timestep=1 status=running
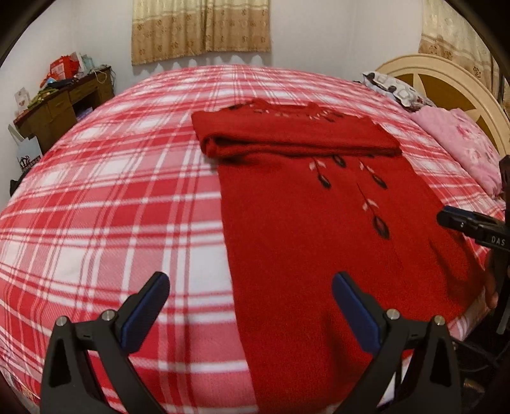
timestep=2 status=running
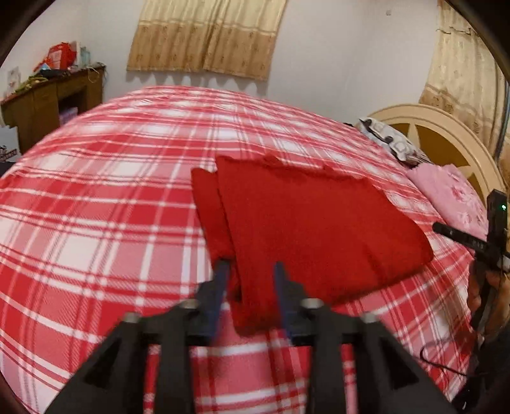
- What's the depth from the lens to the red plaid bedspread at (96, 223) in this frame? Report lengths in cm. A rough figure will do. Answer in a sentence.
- From the lens, the red plaid bedspread at (96, 223) is about 18cm away.
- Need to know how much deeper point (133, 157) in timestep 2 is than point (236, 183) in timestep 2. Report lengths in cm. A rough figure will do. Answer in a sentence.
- The depth gap between point (236, 183) in timestep 2 and the farther point (133, 157) in timestep 2 is 4cm.
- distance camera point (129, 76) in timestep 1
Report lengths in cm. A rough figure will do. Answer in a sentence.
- The camera's distance to point (129, 76) in timestep 1 comes out to 149cm.
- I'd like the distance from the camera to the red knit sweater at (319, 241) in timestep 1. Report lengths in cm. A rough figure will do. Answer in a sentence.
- The picture puts the red knit sweater at (319, 241) in timestep 1 at a depth of 17cm.
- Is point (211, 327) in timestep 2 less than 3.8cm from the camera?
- Nope.
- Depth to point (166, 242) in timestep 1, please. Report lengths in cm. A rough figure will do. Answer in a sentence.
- The distance from the camera to point (166, 242) in timestep 1 is 17cm.
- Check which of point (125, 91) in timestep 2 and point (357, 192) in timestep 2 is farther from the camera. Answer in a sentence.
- Out of point (125, 91) in timestep 2 and point (357, 192) in timestep 2, the one further from the camera is point (125, 91) in timestep 2.
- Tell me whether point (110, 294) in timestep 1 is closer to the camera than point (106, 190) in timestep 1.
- Yep.
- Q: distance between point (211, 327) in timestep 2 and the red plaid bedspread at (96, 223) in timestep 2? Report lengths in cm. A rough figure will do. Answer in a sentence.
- The distance from point (211, 327) in timestep 2 to the red plaid bedspread at (96, 223) in timestep 2 is 20cm.
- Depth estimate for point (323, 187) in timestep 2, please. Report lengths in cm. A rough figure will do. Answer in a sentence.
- The range from the camera to point (323, 187) in timestep 2 is 31cm.
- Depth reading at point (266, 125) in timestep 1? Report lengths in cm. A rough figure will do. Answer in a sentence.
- The camera is separated from point (266, 125) in timestep 1 by 28cm.
